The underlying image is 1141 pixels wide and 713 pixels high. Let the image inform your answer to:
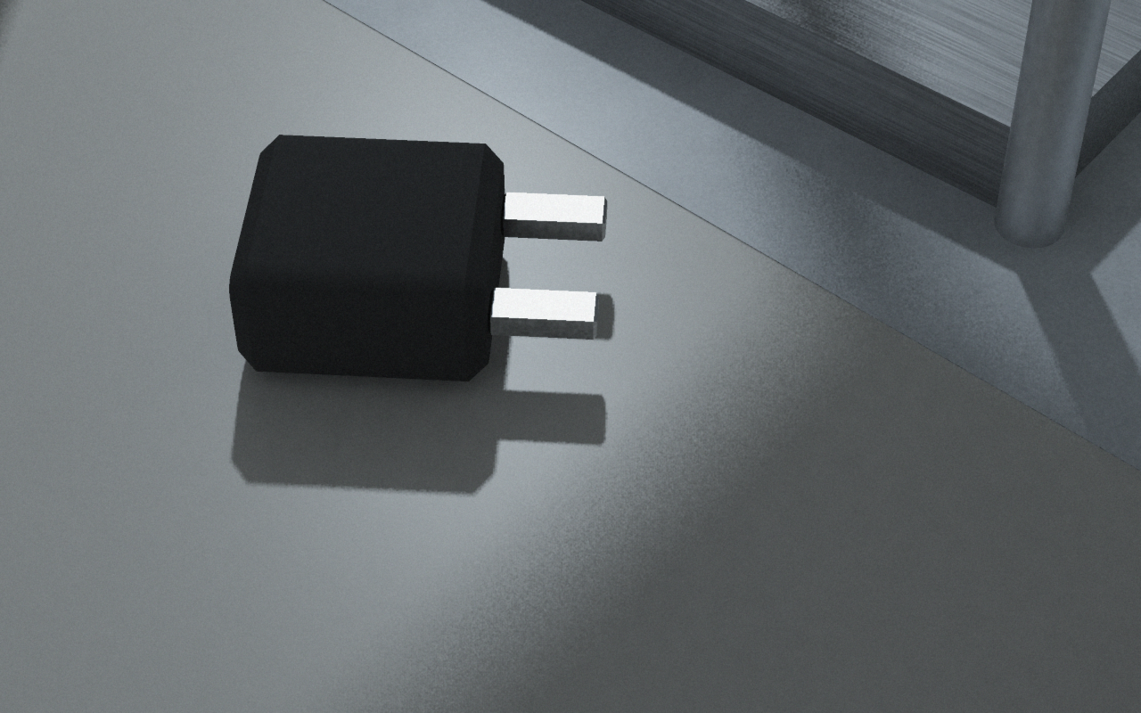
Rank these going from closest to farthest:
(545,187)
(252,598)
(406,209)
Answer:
(252,598), (406,209), (545,187)

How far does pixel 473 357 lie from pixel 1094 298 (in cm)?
10.2

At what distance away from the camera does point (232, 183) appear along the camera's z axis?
0.397 m

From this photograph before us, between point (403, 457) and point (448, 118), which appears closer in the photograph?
point (403, 457)

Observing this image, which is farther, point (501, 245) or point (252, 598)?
point (501, 245)

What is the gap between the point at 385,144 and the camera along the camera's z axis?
371 mm

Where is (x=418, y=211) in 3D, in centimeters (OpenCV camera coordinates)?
(-2.3, -2.2, 36.0)

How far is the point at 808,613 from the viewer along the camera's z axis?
33.3 cm

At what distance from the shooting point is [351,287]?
350mm

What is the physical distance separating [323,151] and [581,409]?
0.191 feet

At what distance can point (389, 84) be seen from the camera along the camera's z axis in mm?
415

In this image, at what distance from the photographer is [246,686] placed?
325 mm

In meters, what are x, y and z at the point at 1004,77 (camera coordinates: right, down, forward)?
(0.072, -0.046, 0.388)

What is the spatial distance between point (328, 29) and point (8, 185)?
67 mm

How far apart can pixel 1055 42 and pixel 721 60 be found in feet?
0.253

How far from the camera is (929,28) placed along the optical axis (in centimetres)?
39.7

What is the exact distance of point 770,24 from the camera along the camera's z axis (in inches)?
15.83
